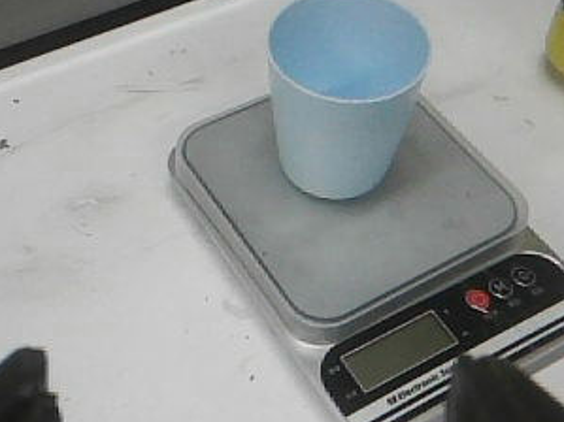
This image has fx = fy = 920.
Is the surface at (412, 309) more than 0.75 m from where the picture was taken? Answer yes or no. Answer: no
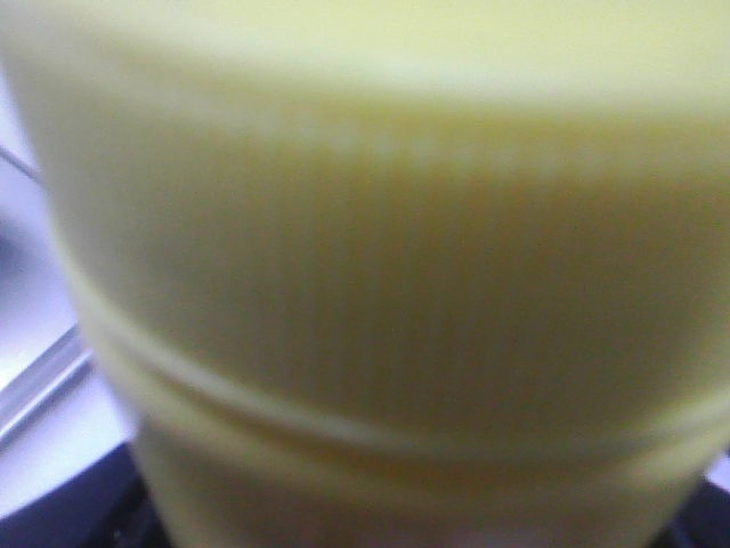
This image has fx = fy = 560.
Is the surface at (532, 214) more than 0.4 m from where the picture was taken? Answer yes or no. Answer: no
